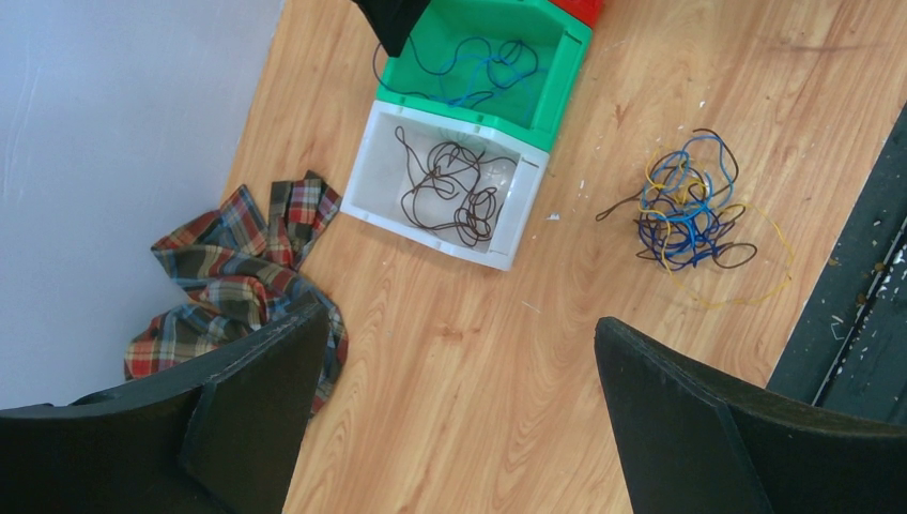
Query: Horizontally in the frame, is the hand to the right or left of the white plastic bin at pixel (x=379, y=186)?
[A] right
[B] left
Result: [A] right
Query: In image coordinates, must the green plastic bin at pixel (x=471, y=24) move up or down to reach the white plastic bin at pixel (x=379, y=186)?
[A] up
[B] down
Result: [B] down
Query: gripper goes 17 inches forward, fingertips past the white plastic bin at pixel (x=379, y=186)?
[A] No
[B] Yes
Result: [B] Yes
